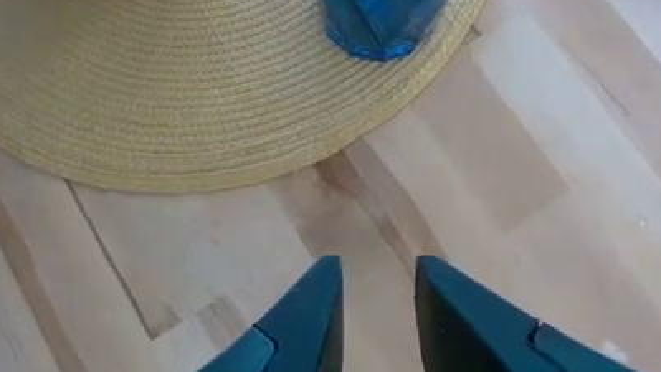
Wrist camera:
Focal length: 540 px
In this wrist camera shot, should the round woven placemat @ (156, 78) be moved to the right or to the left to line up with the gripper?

Right.

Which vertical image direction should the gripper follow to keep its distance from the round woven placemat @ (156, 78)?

Down.

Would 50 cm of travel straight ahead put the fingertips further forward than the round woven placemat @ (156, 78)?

Yep.

